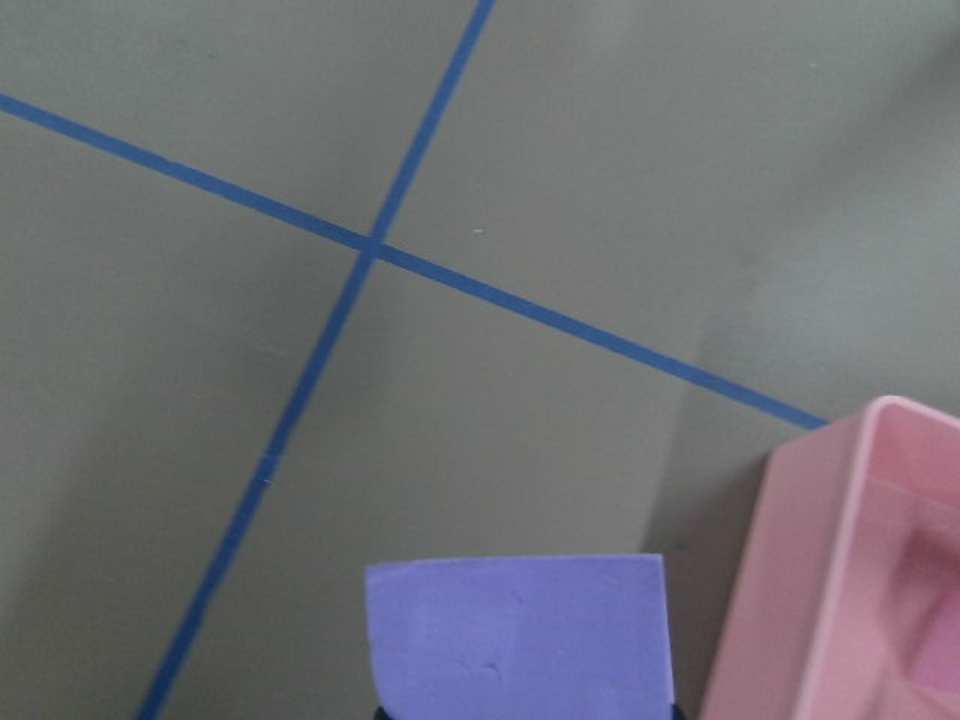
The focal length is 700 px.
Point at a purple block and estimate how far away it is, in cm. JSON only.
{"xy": [495, 638], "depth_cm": 13.0}
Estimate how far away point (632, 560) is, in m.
0.133
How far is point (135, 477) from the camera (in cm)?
37.8
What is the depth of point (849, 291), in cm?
45.0
